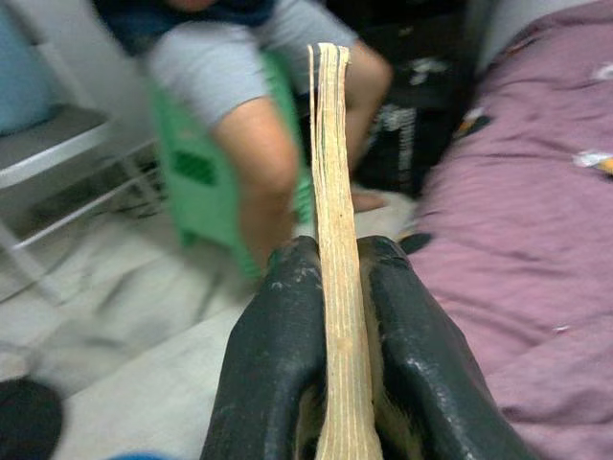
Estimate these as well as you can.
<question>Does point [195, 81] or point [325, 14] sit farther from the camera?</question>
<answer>Point [325, 14], I'd say.</answer>
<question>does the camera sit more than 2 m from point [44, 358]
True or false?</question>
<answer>False</answer>
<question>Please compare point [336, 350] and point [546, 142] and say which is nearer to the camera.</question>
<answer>Point [336, 350] is the nearer one.</answer>
